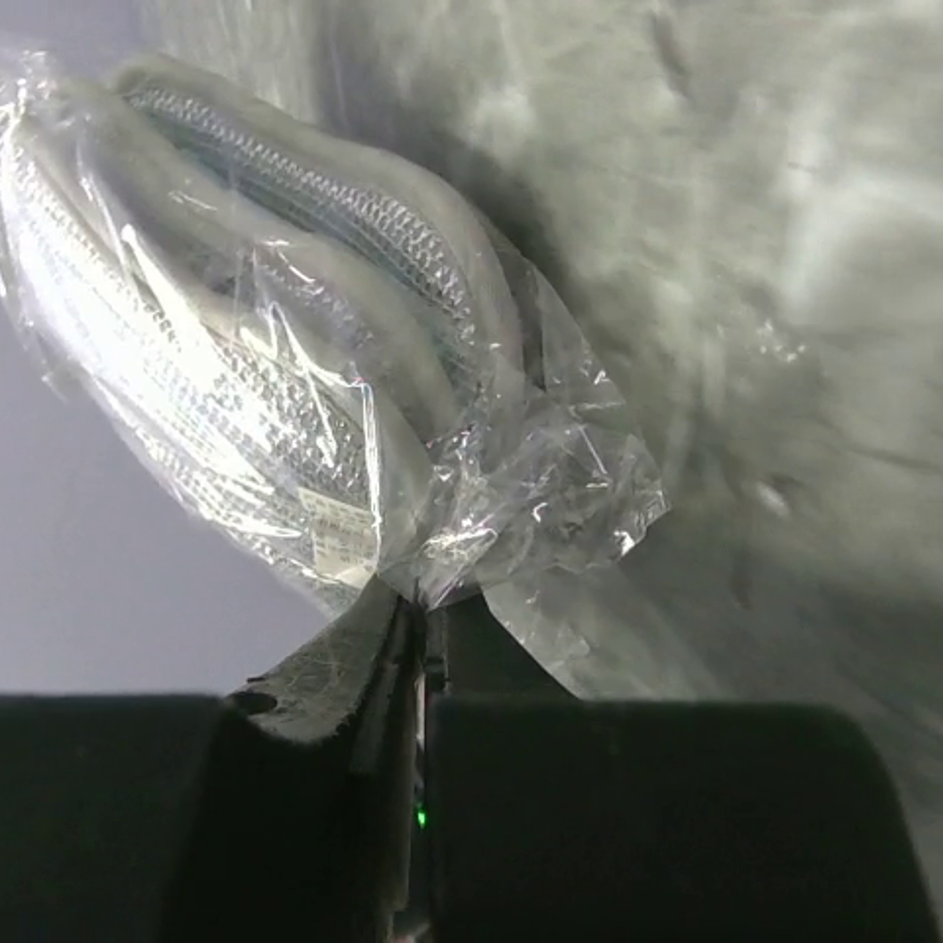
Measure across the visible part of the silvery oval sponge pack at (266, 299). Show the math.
Real span ~ 7.4 cm
Endpoints: (128, 440), (402, 162)
Span in pixels = sqrt((402 - 128)**2 + (440 - 162)**2) = 390 px
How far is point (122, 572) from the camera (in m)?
0.618
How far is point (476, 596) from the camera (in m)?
0.114
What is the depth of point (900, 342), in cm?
7.3
